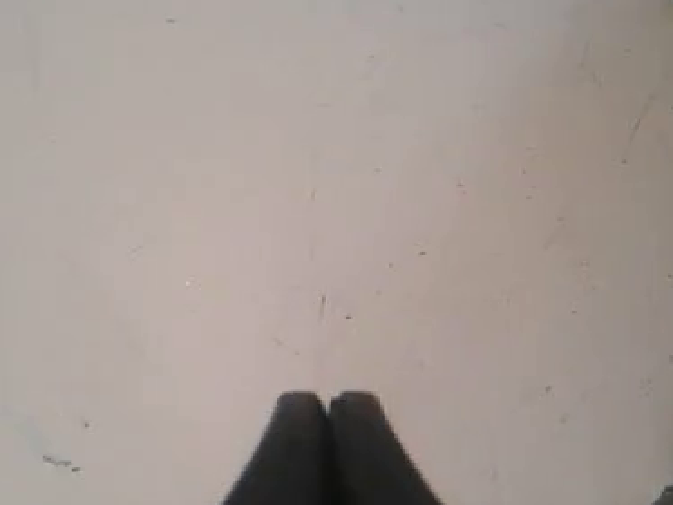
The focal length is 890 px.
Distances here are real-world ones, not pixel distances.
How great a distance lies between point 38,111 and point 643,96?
0.204 m

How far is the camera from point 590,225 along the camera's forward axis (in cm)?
27.8

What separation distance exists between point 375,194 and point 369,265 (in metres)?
0.023

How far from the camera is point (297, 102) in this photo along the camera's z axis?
29.5cm

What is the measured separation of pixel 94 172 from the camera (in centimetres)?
31.0

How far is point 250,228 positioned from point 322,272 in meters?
0.029

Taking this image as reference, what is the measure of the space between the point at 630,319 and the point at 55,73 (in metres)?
0.211

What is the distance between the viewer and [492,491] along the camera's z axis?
0.927 ft

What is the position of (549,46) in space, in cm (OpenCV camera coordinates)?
(6.7, -6.5, 28.0)

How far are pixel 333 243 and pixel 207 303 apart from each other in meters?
0.048

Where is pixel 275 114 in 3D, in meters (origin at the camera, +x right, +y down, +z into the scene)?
(-0.020, -0.046, 0.297)

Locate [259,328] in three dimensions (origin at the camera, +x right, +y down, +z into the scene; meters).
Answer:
(-0.026, 0.025, 0.298)

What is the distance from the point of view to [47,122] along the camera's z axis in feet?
1.029

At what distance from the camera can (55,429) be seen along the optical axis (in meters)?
0.312

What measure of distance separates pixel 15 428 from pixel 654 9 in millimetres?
254

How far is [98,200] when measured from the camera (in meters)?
0.310

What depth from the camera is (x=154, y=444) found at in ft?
1.000

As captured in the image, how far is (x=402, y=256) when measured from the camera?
0.288m
